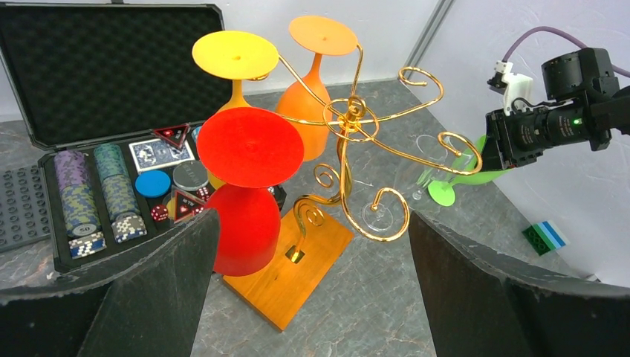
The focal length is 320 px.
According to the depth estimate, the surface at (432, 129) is 0.897 meters from the camera.
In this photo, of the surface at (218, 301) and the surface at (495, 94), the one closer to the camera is the surface at (218, 301).
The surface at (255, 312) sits 0.480 meters from the camera.
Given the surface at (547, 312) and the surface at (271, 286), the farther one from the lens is the surface at (271, 286).
